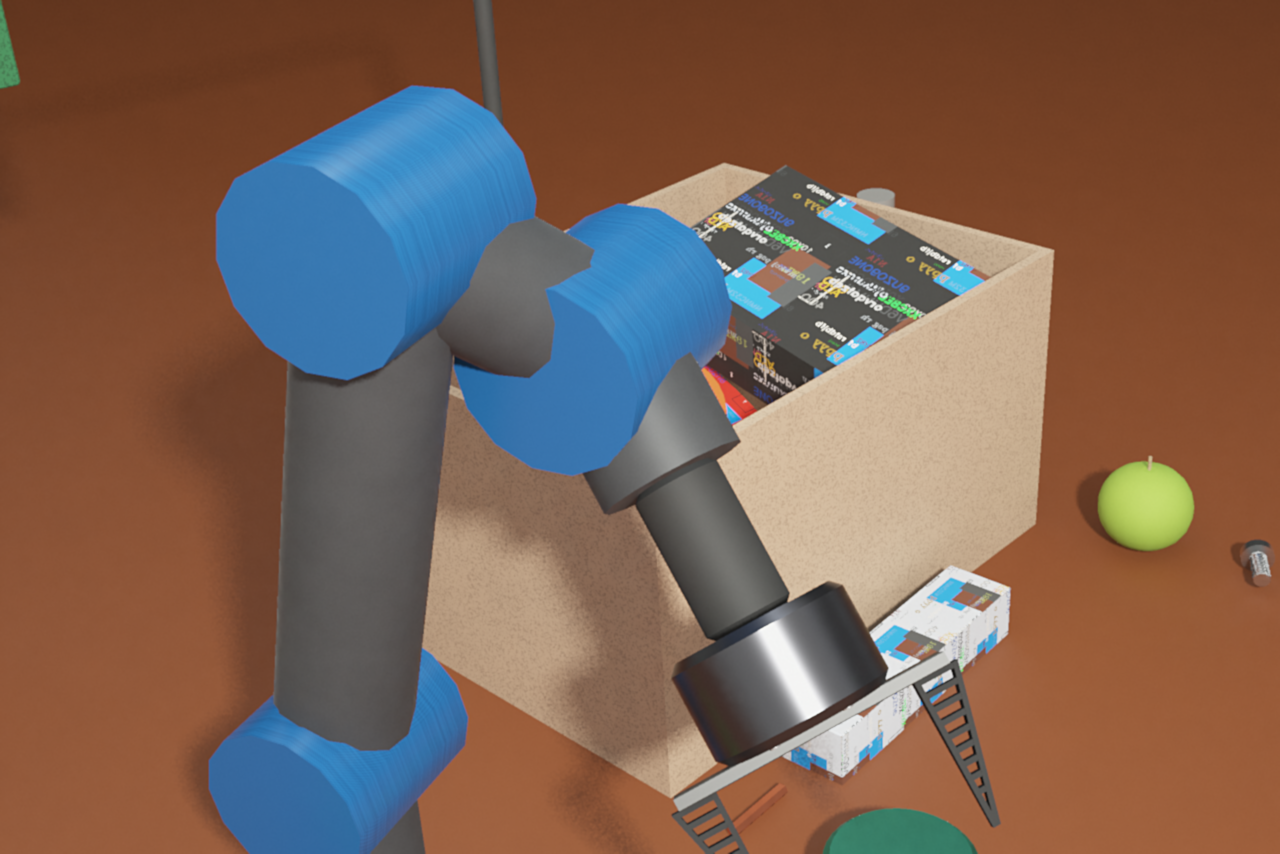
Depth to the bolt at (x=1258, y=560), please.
117.8cm
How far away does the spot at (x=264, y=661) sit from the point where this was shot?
116.5cm
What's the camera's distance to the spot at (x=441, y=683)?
83.0cm
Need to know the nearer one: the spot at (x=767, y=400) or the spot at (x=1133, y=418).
The spot at (x=767, y=400)
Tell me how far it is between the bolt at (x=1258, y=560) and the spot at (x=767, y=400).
35.9cm
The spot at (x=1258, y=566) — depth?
117.3cm
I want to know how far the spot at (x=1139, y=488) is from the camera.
119.6cm
